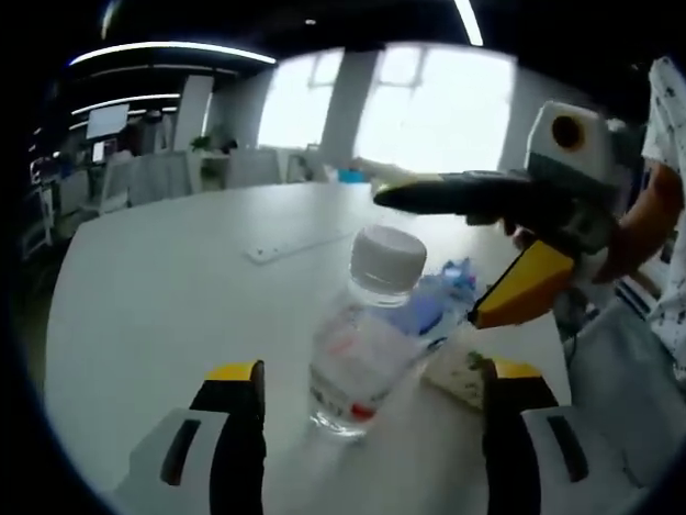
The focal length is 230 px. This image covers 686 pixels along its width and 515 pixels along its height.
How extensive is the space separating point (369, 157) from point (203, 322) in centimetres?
287.6

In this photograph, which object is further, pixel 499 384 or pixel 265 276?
pixel 265 276

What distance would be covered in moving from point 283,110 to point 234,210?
12.189 ft

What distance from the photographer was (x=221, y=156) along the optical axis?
2766 millimetres

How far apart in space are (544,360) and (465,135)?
247.2cm

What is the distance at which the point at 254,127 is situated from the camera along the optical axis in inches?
149.68

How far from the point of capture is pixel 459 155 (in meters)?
2.096

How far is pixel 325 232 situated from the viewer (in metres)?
0.593

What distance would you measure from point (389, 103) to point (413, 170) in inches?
37.19

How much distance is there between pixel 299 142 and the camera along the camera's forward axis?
3.335 meters

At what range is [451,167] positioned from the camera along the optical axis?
7.178ft

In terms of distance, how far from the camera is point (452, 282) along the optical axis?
1.331 ft

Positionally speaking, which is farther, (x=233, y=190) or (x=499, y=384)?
(x=233, y=190)

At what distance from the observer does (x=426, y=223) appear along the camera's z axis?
0.897 m

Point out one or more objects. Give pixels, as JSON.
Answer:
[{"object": "white worktop", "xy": [157, 279]}, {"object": "water bottle", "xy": [368, 339]}]

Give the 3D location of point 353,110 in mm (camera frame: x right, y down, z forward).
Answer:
(98, -1962, 2664)

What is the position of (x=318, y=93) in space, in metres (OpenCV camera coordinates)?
(-0.433, -2.480, 2.901)

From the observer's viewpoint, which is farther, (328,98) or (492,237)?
(328,98)
